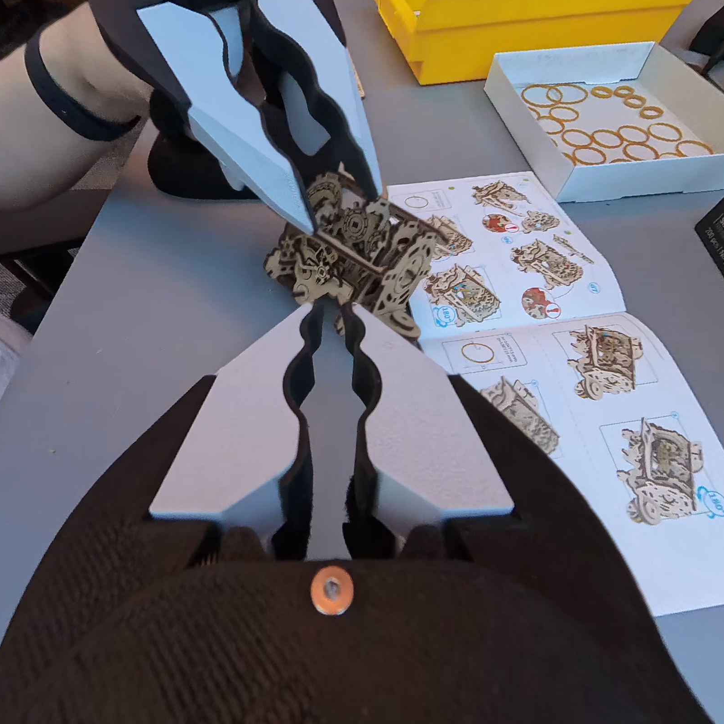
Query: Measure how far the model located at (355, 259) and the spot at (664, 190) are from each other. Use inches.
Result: 11.6 inches
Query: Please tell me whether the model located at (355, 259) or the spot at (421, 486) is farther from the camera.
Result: The model located at (355, 259)
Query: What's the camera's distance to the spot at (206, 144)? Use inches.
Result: 5.5 inches
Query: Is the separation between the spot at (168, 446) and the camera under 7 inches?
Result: Yes
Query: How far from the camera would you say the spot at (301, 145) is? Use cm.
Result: 19.4 centimetres
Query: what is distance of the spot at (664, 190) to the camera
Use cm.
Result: 30.6 centimetres
